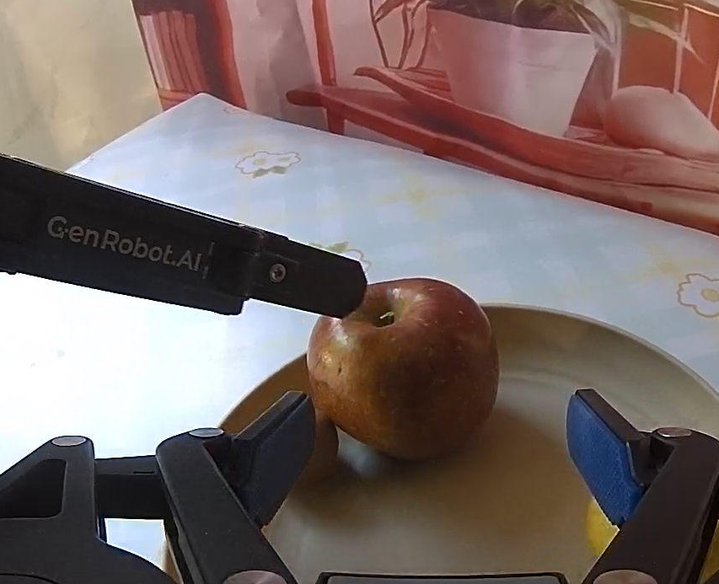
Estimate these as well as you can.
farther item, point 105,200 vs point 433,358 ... point 433,358
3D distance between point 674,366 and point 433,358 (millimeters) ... 91
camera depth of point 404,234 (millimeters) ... 347
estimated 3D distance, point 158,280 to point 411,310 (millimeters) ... 101
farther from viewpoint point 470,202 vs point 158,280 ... point 470,202
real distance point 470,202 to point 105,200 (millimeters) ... 282
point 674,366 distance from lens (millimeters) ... 208
